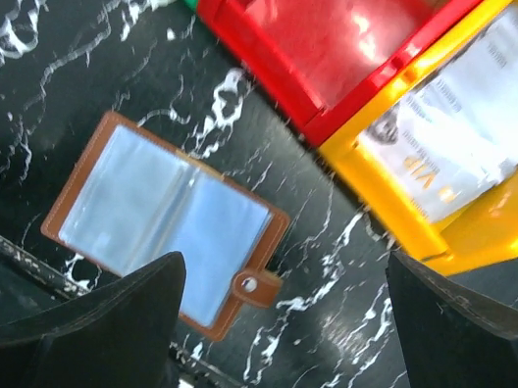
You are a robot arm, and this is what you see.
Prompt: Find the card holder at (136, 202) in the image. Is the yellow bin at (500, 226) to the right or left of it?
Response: right

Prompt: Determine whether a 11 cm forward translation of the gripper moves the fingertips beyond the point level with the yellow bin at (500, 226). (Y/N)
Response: Y.

